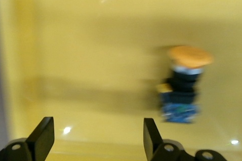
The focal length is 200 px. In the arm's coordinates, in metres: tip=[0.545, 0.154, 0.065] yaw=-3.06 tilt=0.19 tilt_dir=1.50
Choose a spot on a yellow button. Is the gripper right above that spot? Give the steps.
Yellow button: at (183, 84)
Where the gripper would land: (104, 89)
Error right in the image ≈ 0.080 m
Error up in the image ≈ 0.019 m
Image right, in the arm's axes = (cos(yaw), sin(yaw)) = (cos(-3.06), sin(-3.06)) = (-0.997, -0.082)
Image up, in the arm's axes = (-sin(yaw), cos(yaw)) = (0.082, -0.997)
Move = error right × image right + error up × image up = 0.080 × (-0.997, -0.082) + 0.019 × (0.082, -0.997) = (-0.078, -0.026) m
New position = tip + move = (0.545, 0.154) + (-0.078, -0.026) = (0.467, 0.128) m
Length of the move = √((-0.078)² + (-0.026)²) = 0.082 m
Lined up (within 0.02 m)? 0.082 ≥ 0.02, so no
